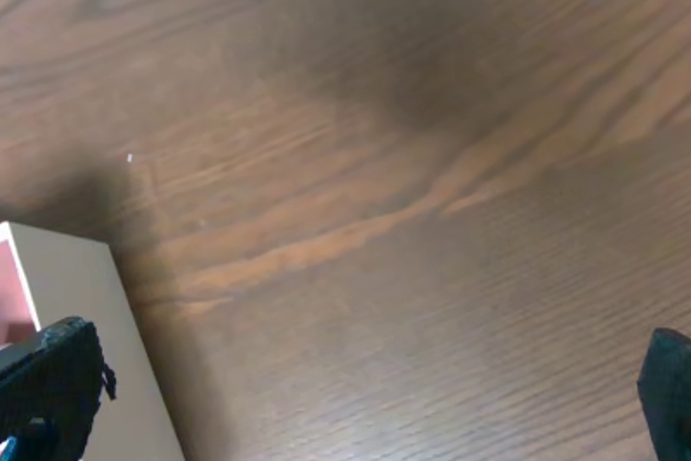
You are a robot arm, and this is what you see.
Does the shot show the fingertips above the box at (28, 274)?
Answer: no
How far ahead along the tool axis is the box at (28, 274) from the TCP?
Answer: 158 mm
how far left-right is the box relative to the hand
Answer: 168 mm left
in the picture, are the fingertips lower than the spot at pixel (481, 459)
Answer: no
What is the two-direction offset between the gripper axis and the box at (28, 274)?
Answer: 168 mm left and 94 mm down
